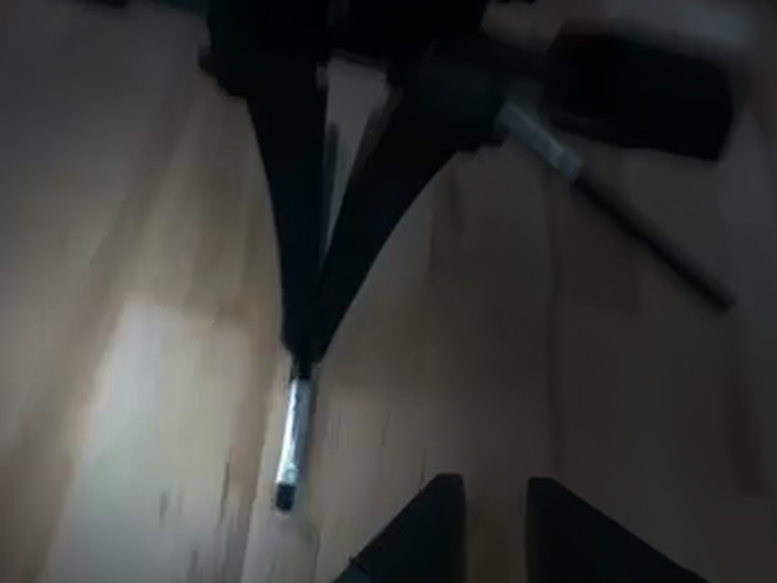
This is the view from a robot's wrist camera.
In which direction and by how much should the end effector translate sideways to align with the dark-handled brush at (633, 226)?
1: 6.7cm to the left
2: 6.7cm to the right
2
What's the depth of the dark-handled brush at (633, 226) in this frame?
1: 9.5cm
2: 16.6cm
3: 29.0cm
3
